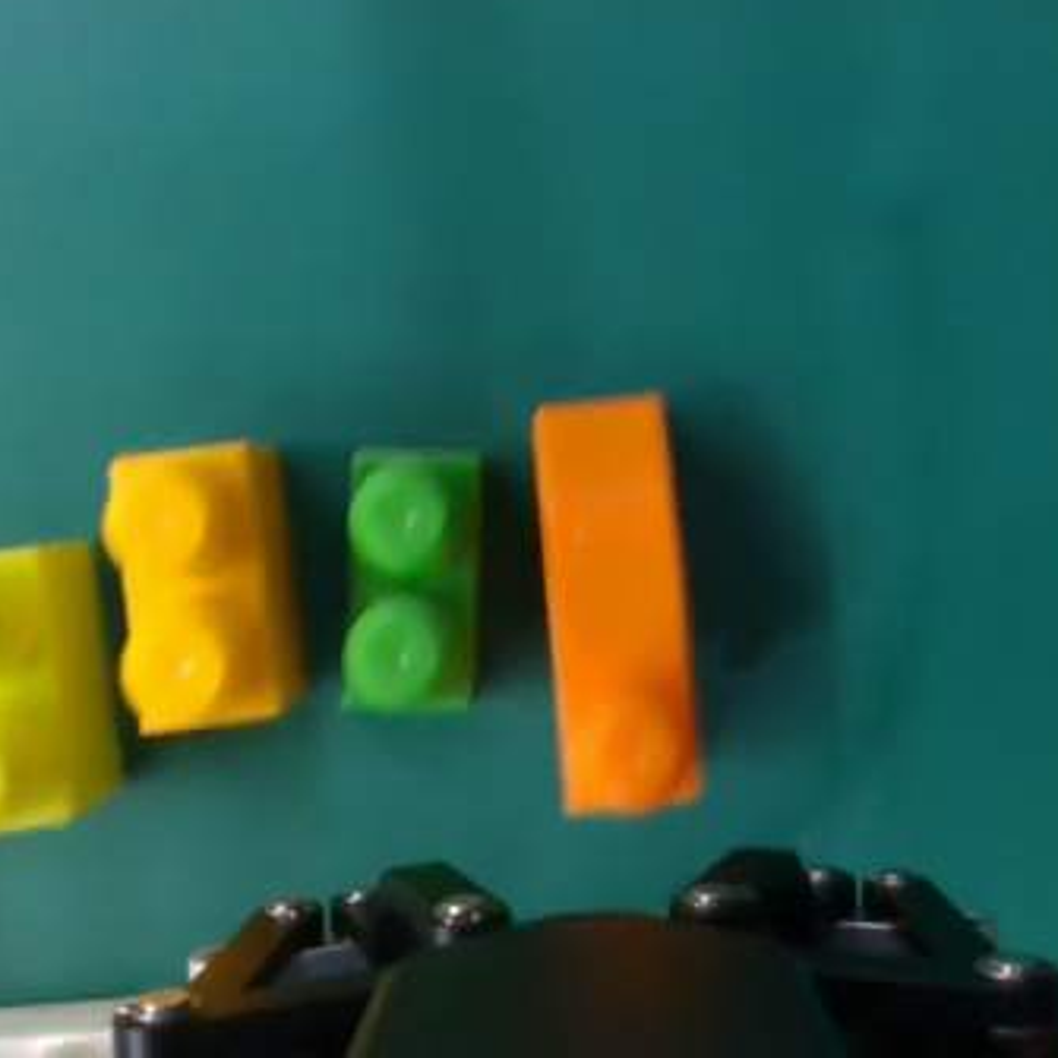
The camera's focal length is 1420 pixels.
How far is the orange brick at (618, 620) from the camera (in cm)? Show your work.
Actual size ≈ 9.8 cm
Edge pixels: (599, 403), (635, 812)
Apparent size = sqrt((635 - 599)^2 + (812 - 403)^2) = 411 px
Depth = focal length * actual size / apparent size = 1420 * 9.8 / 411 = 33.9 cm
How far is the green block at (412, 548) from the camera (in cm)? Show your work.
Actual size ≈ 6.1 cm
Edge pixels: (409, 713), (415, 454)
Apparent size = sqrt((415 - 409)^2 + (713 - 454)^2) = 259 px
Depth = focal length * actual size / apparent size = 1420 * 6.1 / 259 = 33.4 cm
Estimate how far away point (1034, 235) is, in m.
0.372
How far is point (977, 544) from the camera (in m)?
0.374
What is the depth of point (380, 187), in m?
0.367
